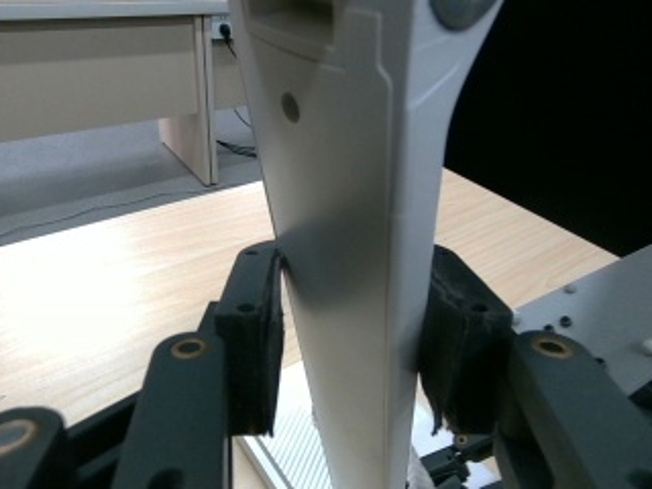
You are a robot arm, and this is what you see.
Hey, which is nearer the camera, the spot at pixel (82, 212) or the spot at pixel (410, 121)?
the spot at pixel (410, 121)

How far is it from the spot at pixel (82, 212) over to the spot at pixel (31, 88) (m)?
about 0.50m

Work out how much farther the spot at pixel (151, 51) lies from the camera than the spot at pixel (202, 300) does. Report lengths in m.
about 1.09m

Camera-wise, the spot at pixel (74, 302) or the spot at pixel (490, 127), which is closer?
the spot at pixel (74, 302)

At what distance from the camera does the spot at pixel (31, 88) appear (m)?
about 1.34m

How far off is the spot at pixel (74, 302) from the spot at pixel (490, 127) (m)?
about 1.30m

